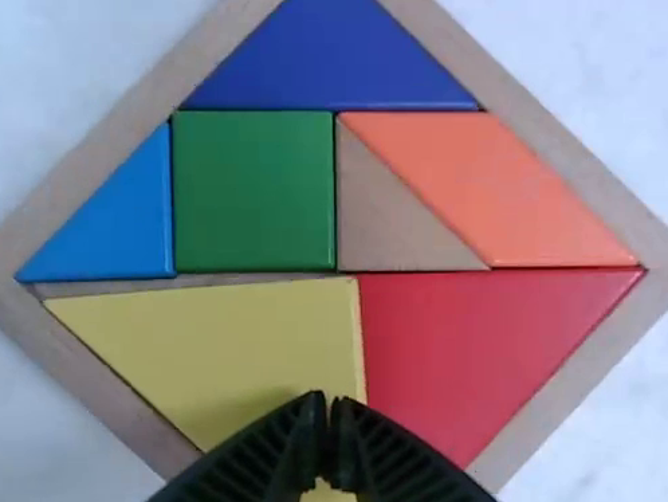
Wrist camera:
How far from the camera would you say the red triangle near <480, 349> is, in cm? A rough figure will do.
14

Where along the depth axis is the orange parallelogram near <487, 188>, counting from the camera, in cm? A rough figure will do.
14

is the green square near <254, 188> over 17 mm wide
yep

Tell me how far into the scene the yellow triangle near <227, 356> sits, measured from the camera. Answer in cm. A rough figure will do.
14

